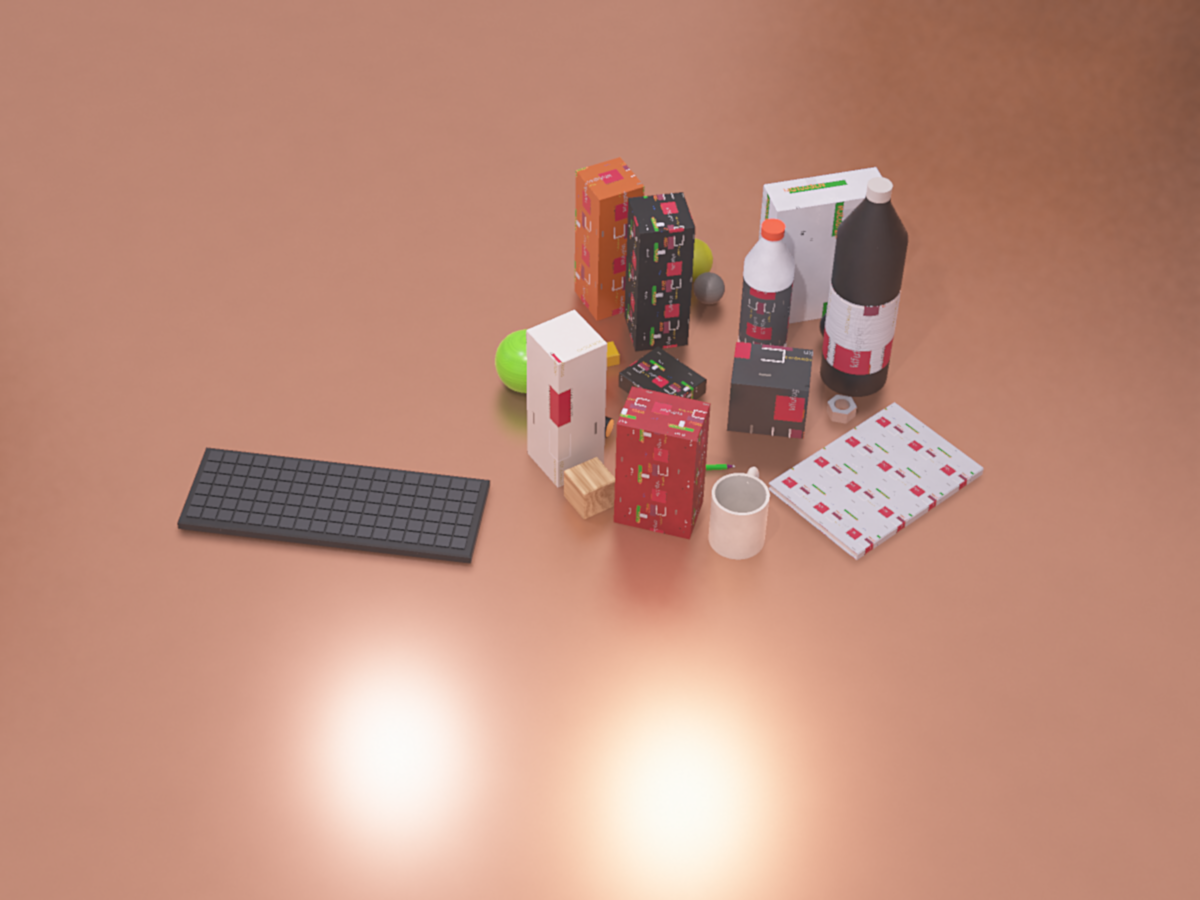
### Can you tell how far the box located at [663, 376] is from the camera? Reply in plain English.
From where the picture was taken, the box located at [663, 376] is about 2.73 m away.

### distance camera the mug located at [738, 515]
Reply in plain English.
Seen from the camera, the mug located at [738, 515] lies at a depth of 2.49 m.

### Camera-to-bottle located at [767, 288] range? Reply in plain English.
Along the camera's viewing axis, the bottle located at [767, 288] is 2.70 m out.

### distance from camera to pixel [453, 505]? Reply in plain English.
Looking through the camera, pixel [453, 505] is about 2.58 m away.

### What's nearer the camera in this picture, pixel [549, 815] or pixel [573, 77]? Reply in plain English.
Pixel [549, 815] and pixel [573, 77] differ in depth, and the closer of them is pixel [549, 815].

### Where along the depth axis is pixel [1120, 127], counting from the camera? Reply in plain English.
From the lens, pixel [1120, 127] is about 3.17 m away.

### which one is more distant pixel [601, 429] or pixel [250, 194]
Reply in plain English.
Of pixel [601, 429] and pixel [250, 194], the camera is farther from pixel [250, 194].

### please estimate depth for pixel [172, 703]
Reply in plain English.
The camera sees pixel [172, 703] at a depth of 2.38 m.

